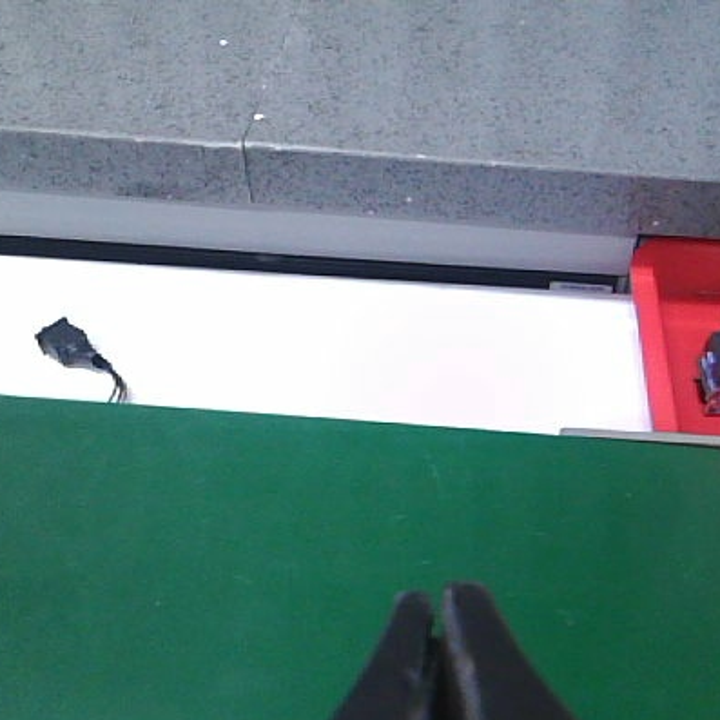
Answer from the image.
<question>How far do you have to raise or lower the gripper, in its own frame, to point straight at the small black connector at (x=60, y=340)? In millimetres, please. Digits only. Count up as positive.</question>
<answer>-65</answer>
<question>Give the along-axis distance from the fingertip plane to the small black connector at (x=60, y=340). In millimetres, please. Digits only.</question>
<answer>380</answer>
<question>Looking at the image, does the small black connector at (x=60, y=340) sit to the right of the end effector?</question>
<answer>no</answer>
